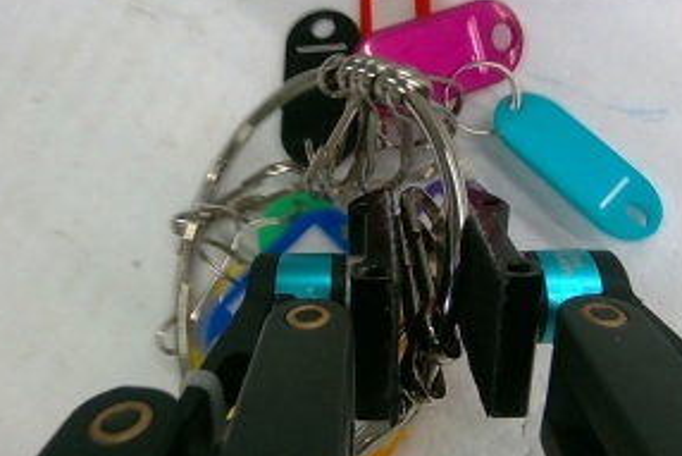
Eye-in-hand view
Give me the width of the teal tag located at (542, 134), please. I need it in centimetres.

1.6cm

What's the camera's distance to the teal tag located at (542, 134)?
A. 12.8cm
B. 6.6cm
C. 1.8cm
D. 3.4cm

A

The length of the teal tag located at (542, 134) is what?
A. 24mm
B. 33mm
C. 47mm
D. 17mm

C

